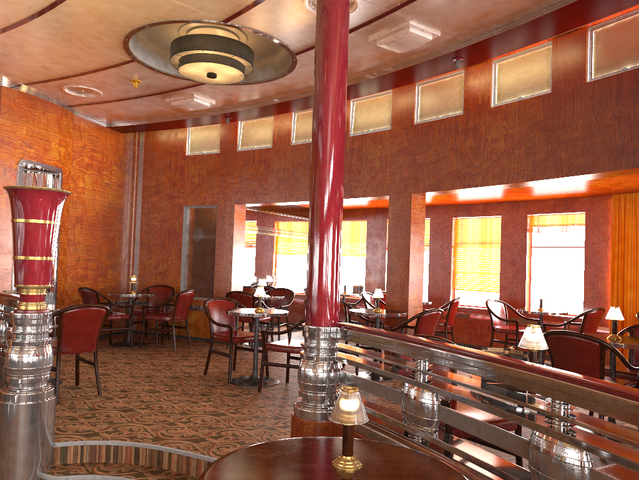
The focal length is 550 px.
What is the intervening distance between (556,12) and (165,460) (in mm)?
4208

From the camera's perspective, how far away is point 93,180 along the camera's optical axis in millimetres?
8059

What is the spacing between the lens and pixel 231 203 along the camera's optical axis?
8191 mm

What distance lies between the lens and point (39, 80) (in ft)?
20.9

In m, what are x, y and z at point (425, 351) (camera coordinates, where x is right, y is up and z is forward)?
(0.49, -0.48, 2.58)

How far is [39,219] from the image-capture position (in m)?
3.41

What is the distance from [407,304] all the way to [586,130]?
258 cm

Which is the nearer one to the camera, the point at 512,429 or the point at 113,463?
the point at 512,429

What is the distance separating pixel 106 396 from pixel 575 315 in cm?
607

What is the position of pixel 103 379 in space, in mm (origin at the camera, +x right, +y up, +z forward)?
(-2142, -1305, 5480)

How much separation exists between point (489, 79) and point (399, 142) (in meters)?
1.26

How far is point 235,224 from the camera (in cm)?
818

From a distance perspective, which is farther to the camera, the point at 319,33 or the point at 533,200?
the point at 533,200

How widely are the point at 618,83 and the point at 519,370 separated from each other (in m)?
3.45

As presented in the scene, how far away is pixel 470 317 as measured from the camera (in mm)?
8700

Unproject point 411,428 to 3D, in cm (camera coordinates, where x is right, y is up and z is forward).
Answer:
(44, -86, 264)

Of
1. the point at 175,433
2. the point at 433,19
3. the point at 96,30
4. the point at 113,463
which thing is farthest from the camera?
the point at 96,30

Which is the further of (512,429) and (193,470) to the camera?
(193,470)

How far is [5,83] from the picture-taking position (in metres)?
6.45

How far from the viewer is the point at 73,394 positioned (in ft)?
16.0

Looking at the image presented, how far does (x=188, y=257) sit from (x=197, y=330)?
3.71 feet

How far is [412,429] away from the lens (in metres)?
2.63

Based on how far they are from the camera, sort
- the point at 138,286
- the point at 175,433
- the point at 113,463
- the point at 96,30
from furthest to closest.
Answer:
the point at 138,286, the point at 96,30, the point at 175,433, the point at 113,463
